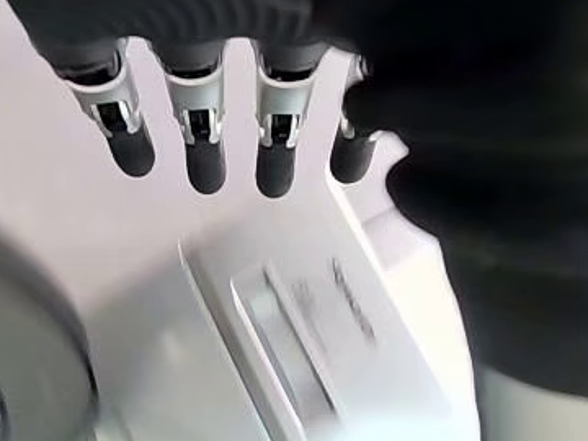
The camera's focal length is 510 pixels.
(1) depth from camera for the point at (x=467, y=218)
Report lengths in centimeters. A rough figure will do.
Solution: 7 centimeters
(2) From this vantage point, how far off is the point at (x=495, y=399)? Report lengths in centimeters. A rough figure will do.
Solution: 9 centimeters
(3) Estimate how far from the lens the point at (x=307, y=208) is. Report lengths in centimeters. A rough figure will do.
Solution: 40 centimeters
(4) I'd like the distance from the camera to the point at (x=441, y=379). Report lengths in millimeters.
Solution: 390 millimeters
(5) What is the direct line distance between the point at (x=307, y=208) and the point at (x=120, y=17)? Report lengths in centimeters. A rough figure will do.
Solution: 32 centimeters
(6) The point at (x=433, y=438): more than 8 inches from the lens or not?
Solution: yes
